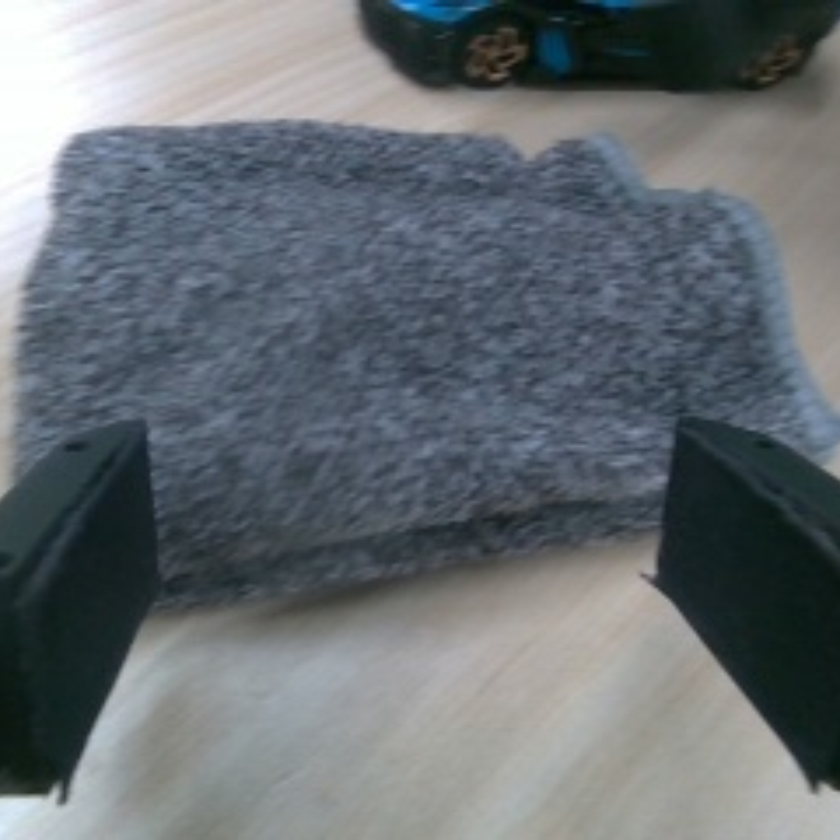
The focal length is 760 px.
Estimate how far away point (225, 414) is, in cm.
10.8
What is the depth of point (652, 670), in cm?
13.4
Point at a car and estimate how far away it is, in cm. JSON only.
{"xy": [621, 47], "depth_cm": 22.1}
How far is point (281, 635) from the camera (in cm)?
13.1
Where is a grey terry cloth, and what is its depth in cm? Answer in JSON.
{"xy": [411, 323], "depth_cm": 12.0}
